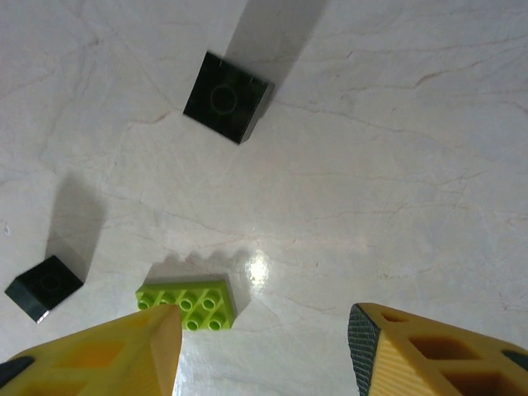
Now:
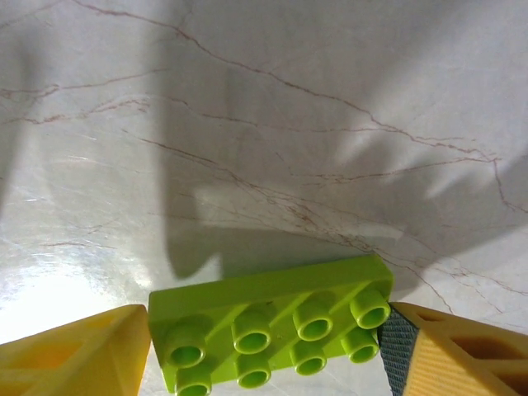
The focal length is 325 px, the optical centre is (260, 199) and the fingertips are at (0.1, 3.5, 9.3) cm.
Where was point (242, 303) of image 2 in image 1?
[162, 291]
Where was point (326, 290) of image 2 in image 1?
[191, 292]
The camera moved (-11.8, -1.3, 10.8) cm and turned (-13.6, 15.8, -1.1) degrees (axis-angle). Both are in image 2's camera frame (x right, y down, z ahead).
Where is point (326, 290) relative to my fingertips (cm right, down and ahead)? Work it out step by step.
Same point in image 1: (191, 292)
Lens distortion: small
Without the rotation = (191, 292) rotated by (13.6, -15.8, 1.1) degrees = (92, 215)
Disparity in x = 92 - 326 = -234 px
Pixels from centre = 92 - 260 = -168 px
Depth = (focal length * move right - pixels from centre * move ahead) / disparity = (325 * (-11.8) - (-168) * 10.8) / (-234) = (-3835 - (-1814.4)) / (-234) = -2020.6 / (-234) = 8.6 cm
Right of the camera = (x - centre x) * depth / focal length = (326 - 260) * 8.6 / 325 = 1.7 cm
Down from the camera = (y - centre y) * depth / focal length = (290 - 199) * 8.6 / 325 = 2.4 cm
From the fingertips = (right, down, depth) - fingertips = (1.7, 2.4, 8.6) - (0.1, 3.5, 9.3) = (1.6, -1.1, -0.7) cm
If I closed now, would that point be between the fingertips? maybe
